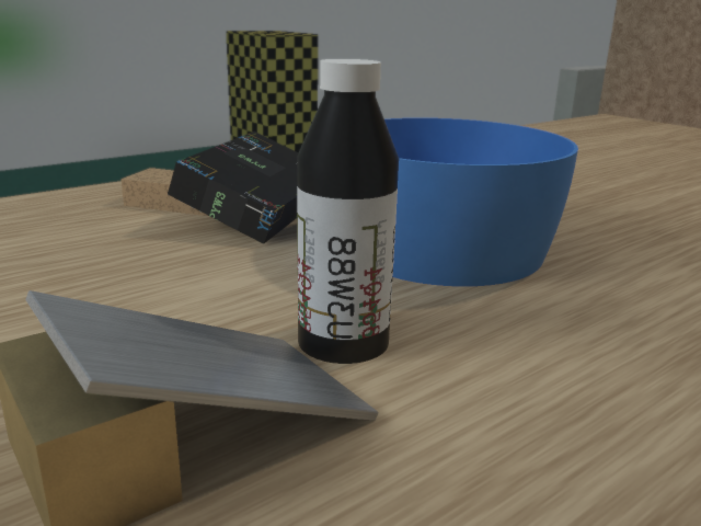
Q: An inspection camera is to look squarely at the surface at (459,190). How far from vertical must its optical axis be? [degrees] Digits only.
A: 87
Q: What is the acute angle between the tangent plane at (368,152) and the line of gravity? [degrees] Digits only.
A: 24
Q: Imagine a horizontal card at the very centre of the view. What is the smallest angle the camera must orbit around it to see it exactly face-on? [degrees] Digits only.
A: 68
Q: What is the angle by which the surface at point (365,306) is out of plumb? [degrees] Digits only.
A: 0
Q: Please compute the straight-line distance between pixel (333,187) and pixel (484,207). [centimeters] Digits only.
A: 14.3
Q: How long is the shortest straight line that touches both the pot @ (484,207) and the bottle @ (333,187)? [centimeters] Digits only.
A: 6.2
